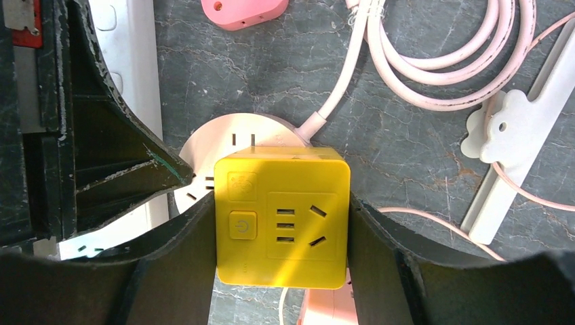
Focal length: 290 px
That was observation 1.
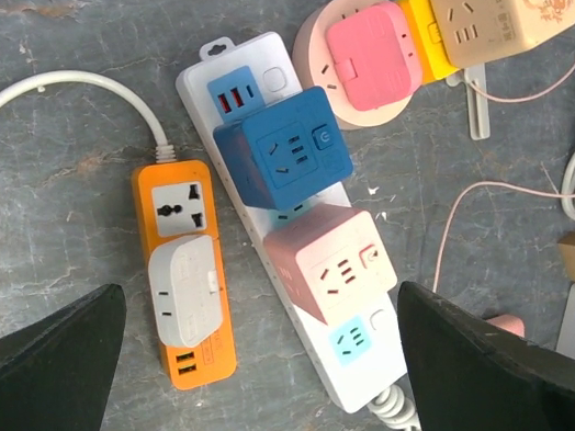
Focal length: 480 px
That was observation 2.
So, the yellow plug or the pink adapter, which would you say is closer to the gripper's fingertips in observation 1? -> the yellow plug
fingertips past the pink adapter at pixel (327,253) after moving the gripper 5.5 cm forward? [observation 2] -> no
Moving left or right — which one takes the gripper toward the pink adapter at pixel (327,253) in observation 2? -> right
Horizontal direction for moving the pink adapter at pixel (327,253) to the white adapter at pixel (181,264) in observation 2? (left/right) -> left
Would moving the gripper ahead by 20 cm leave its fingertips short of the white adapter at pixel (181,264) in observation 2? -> no
